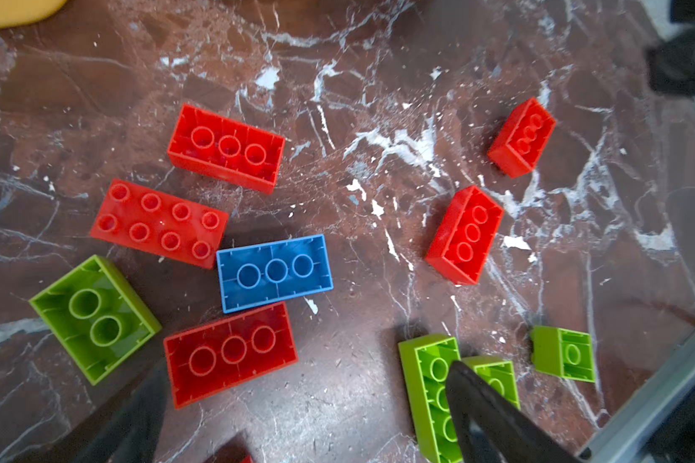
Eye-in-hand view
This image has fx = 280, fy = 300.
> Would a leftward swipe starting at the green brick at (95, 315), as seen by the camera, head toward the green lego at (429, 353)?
No
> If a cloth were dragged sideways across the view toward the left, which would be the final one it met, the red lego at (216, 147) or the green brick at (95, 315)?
The green brick
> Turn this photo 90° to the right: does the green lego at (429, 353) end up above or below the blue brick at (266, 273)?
Below
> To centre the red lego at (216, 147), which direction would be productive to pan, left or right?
Left
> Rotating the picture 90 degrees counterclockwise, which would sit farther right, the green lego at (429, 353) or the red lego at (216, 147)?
The green lego
